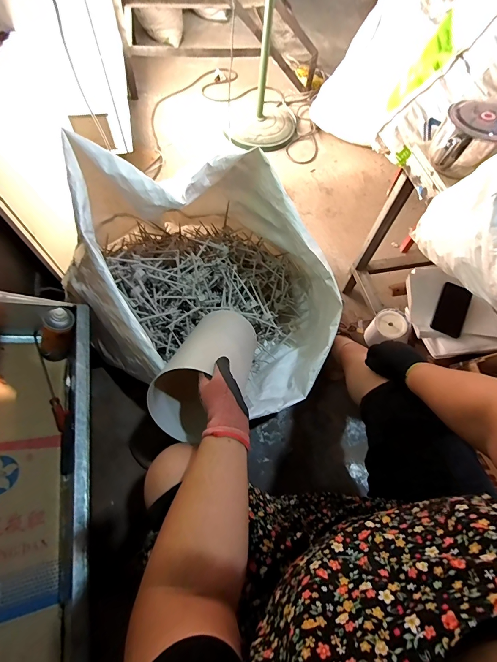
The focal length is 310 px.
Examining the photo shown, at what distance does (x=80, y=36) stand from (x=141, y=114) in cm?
88.6

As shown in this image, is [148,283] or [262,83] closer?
[148,283]

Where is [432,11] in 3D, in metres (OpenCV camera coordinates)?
(0.665, -1.158, 1.140)

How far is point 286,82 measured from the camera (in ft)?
6.129

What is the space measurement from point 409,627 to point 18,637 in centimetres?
68.5

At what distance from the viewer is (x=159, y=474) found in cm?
44.2

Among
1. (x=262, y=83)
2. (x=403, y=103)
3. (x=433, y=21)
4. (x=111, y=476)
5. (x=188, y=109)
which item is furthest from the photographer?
(x=188, y=109)

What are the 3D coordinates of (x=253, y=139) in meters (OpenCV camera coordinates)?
(0.025, -1.007, 1.650)

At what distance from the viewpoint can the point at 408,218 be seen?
1.318 m

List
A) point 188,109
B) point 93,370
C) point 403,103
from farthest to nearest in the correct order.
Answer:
point 188,109, point 403,103, point 93,370

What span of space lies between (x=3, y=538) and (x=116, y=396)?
14.95 inches

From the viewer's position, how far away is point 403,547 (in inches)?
10.15

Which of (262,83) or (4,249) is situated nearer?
(4,249)

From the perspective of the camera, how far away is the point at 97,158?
67.3cm

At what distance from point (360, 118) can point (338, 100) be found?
15.4cm

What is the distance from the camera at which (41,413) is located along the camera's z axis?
2.346ft

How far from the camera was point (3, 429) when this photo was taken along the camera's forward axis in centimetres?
65.9

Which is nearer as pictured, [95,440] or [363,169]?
[95,440]

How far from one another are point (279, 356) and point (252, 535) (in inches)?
22.62

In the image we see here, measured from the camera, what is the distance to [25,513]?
62.6 cm

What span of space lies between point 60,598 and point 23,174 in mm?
1117

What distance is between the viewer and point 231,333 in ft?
2.063

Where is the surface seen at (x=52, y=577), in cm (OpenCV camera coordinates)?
(-37.5, 47.3, 60.2)
